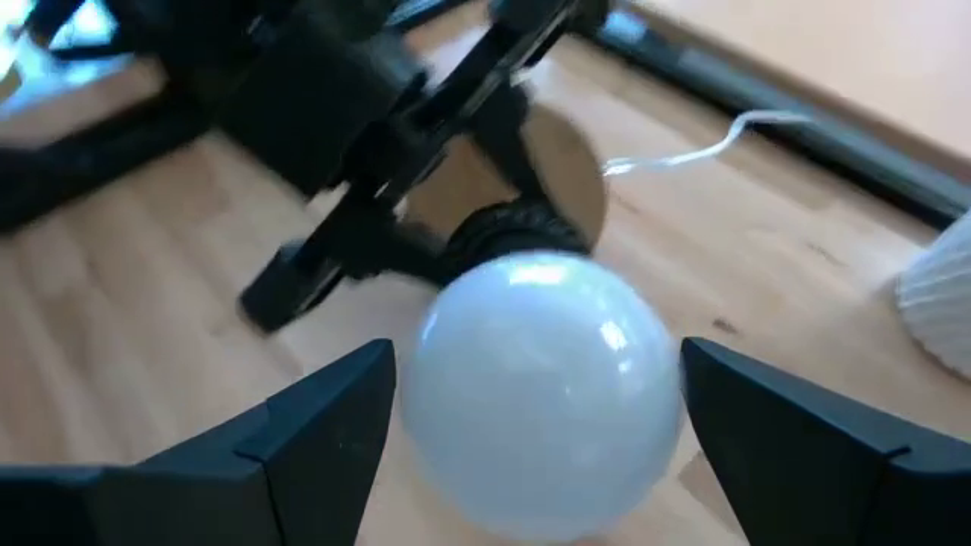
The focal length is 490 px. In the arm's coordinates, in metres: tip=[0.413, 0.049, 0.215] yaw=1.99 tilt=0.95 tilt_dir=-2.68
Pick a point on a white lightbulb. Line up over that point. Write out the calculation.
White lightbulb: pixel (542, 396)
Spot straight below the gripper: (541, 358)
Error right in the image ≈ -0.002 m
Error up in the image ≈ -0.014 m
Image right, in the arm's axes = (cos(yaw), sin(yaw)) = (cos(1.99), sin(1.99)) = (-0.407, 0.913)
Image up, in the arm's axes = (-sin(yaw), cos(yaw)) = (-0.913, -0.407)
Move = error right × image right + error up × image up = -0.002 × (-0.407, 0.913) + (-0.014) × (-0.913, -0.407) = (0.014, 0.004) m
Goal = tip + move = (0.413, 0.049) + (0.014, 0.004) = (0.427, 0.053) m
Length of the move = √(0.014² + 0.004²) = 0.015 m
Lined up before the move (within 0.02 m)? 0.015 < 0.02, so yes
